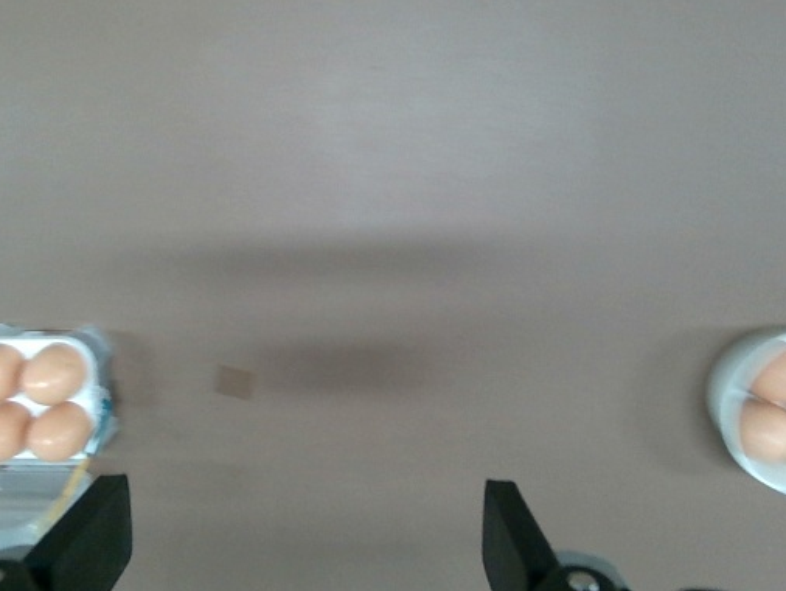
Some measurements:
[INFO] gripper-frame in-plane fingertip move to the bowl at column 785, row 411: Right: 31.6 cm, down: 6.6 cm
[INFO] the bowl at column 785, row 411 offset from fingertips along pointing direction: 24.3 cm
